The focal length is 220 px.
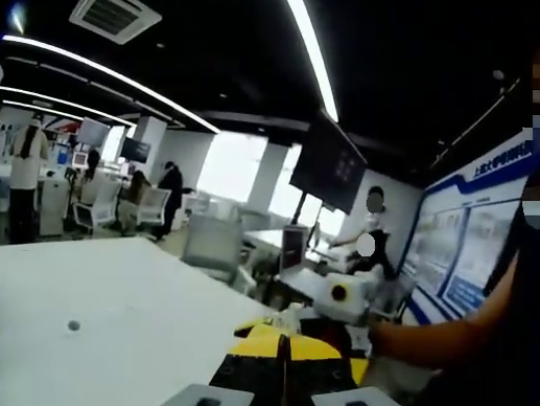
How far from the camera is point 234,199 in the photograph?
5063 millimetres

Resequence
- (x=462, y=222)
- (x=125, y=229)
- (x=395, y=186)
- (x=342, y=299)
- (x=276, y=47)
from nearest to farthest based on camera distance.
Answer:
1. (x=342, y=299)
2. (x=462, y=222)
3. (x=276, y=47)
4. (x=125, y=229)
5. (x=395, y=186)

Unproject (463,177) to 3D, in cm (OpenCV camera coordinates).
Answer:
(236.4, -40.6, 194.8)

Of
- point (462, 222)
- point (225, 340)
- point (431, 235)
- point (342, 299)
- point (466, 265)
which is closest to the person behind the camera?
point (342, 299)

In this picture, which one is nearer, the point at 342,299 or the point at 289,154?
the point at 342,299

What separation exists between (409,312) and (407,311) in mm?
83

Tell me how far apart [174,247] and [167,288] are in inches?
102.63

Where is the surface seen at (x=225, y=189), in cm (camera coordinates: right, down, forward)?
(-105.8, -31.6, 515.1)

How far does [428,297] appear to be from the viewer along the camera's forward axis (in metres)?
1.81

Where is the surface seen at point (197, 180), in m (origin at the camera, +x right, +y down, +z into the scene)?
(-1.807, -0.586, 5.342)

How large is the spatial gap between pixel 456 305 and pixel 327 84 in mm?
2374

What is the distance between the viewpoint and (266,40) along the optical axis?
203.7cm

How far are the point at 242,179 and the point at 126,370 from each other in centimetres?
486.4

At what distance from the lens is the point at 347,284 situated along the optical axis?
0.27 metres

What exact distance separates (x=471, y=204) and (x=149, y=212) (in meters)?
3.91

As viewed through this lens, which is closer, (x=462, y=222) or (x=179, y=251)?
(x=462, y=222)

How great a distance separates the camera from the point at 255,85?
3.20 m

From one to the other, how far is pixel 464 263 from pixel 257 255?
2113 millimetres

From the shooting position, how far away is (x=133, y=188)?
2800 millimetres

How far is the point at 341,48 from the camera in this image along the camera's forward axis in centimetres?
176.0

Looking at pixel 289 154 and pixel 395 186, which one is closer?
pixel 395 186

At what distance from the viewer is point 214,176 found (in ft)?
17.25

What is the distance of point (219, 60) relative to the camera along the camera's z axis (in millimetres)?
2610
